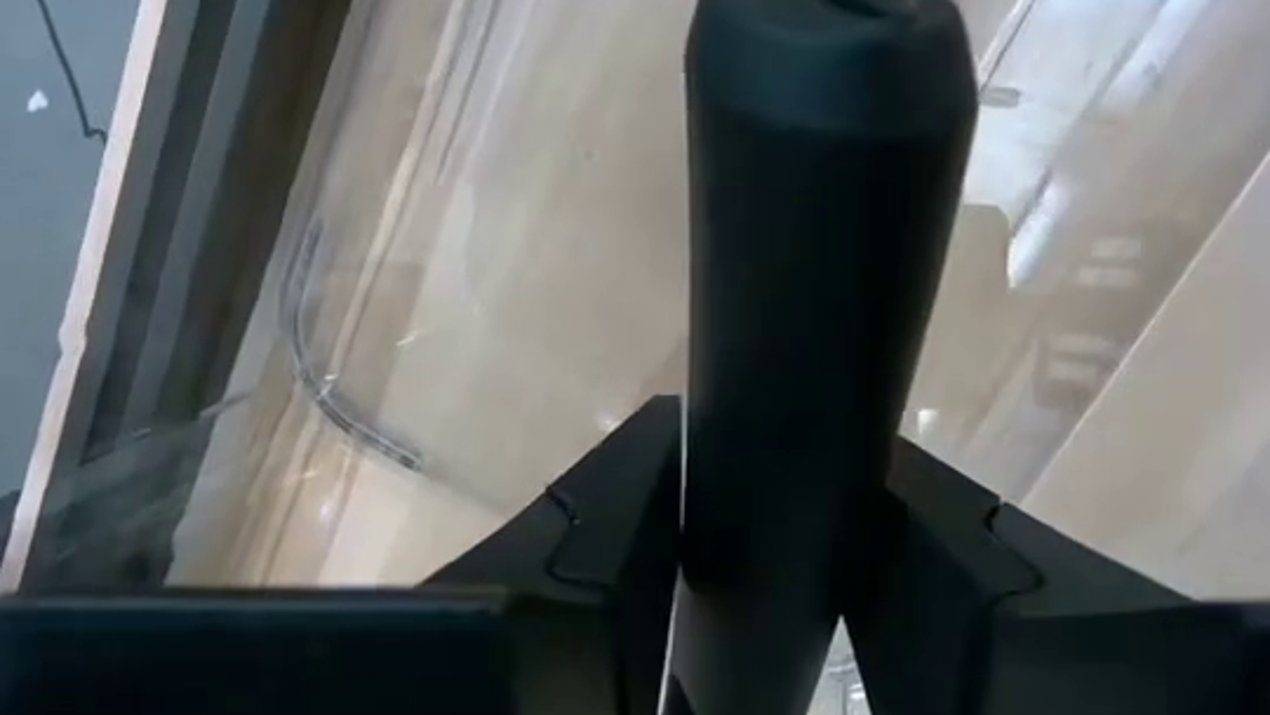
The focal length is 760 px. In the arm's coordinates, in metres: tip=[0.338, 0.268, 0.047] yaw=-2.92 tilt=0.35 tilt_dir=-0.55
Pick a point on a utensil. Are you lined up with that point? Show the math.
Utensil: pixel (819, 309)
Going straight down, the gripper lands at: (753, 447)
Gap right in the picture ≈ 0.014 m
Gap up in the picture ≈ 0.026 m
Picture right, in the arm's axes = (cos(yaw), sin(yaw)) = (cos(-2.92), sin(-2.92)) = (-0.976, -0.220)
Picture up, in the arm's axes = (-sin(yaw), cos(yaw)) = (0.220, -0.976)
Move = gap right × picture right + gap up × picture up = 0.014 × (-0.976, -0.220) + 0.026 × (0.220, -0.976) = (-0.008, -0.028) m
New position = tip + move = (0.338, 0.268) + (-0.008, -0.028) = (0.330, 0.240) m
Distance to move = √((-0.008)² + (-0.028)²) = 0.029 m
Lined up (within 0.02 m)? 0.029 ≥ 0.02, so no
